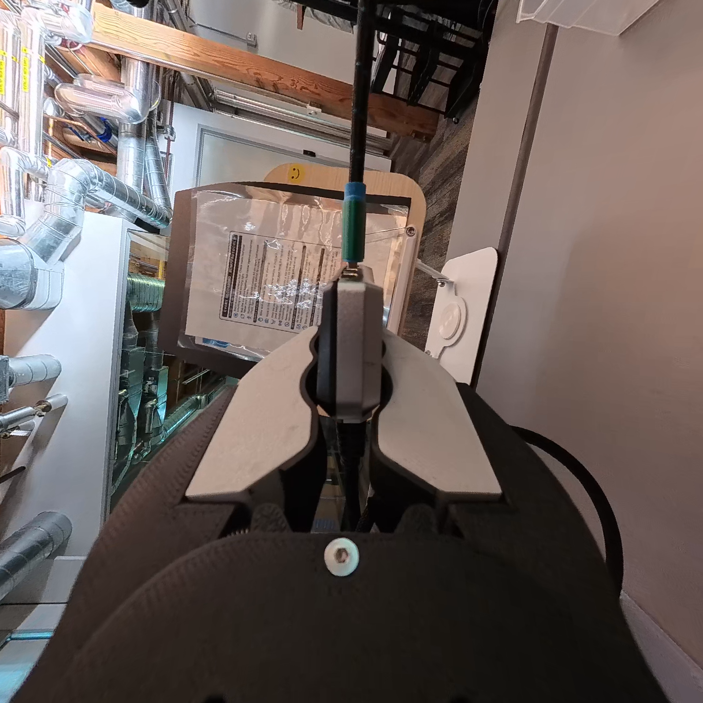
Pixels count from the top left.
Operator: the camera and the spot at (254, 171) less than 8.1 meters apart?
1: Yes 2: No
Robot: 1: Yes
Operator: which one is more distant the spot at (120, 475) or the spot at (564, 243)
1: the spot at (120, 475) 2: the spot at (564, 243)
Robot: 1: the spot at (120, 475)
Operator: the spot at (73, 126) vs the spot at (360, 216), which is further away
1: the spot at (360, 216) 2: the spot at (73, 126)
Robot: 2: the spot at (73, 126)
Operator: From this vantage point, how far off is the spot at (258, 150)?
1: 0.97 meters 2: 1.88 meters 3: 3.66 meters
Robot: 3: 3.66 meters
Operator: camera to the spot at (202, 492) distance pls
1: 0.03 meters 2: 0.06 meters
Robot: 2: 0.06 meters
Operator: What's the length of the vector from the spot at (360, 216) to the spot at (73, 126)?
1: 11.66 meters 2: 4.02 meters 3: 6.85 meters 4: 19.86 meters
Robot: 2: 4.02 meters
